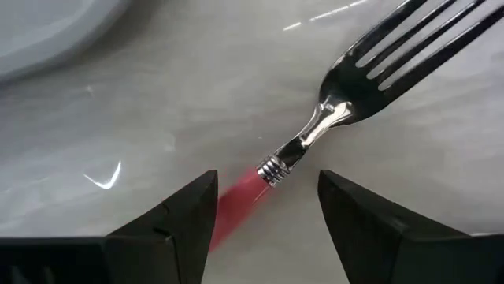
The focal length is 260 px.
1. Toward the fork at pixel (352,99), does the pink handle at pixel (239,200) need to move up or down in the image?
Up.
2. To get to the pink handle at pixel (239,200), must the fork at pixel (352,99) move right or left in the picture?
Left.
